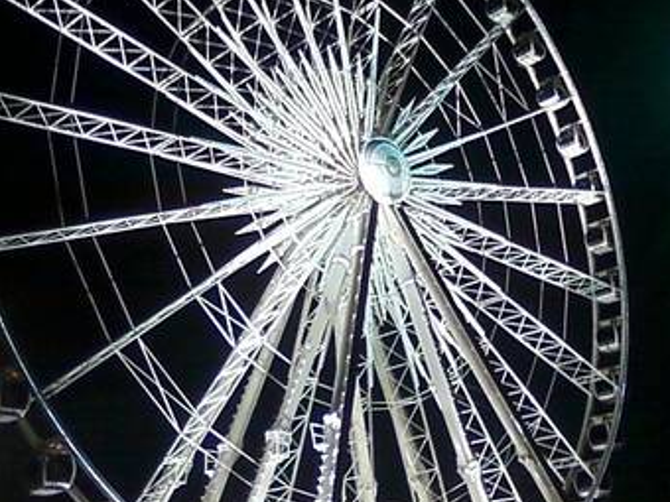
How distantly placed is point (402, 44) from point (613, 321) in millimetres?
7979

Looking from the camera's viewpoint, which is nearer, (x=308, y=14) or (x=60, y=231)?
(x=60, y=231)

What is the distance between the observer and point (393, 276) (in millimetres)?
21539

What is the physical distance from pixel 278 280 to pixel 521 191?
19.1 ft

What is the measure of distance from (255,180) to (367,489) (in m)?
6.28

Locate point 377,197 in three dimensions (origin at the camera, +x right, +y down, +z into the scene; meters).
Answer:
(0.72, -0.91, 19.79)

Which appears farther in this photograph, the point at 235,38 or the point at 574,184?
the point at 574,184

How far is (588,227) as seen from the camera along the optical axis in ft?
83.5

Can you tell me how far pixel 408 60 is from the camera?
2182 cm

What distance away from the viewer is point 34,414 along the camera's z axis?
16887mm

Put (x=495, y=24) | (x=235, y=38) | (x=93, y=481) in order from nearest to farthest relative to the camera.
1. (x=93, y=481)
2. (x=235, y=38)
3. (x=495, y=24)

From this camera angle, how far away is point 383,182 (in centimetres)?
1994

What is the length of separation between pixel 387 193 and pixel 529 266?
183 inches

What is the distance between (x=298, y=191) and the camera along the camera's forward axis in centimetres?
1998

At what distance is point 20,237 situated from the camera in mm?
17604

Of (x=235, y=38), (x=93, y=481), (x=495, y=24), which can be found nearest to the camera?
(x=93, y=481)

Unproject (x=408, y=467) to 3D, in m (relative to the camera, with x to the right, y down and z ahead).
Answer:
(1.41, 4.13, 22.29)

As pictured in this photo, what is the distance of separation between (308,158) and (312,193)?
24.9 inches

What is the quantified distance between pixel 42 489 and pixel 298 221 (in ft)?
20.5

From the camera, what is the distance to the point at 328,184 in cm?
2010

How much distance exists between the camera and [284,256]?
20.1 meters

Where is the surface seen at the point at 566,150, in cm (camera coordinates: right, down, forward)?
(502, -218, 2512)

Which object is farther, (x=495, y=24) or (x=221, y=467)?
(x=495, y=24)
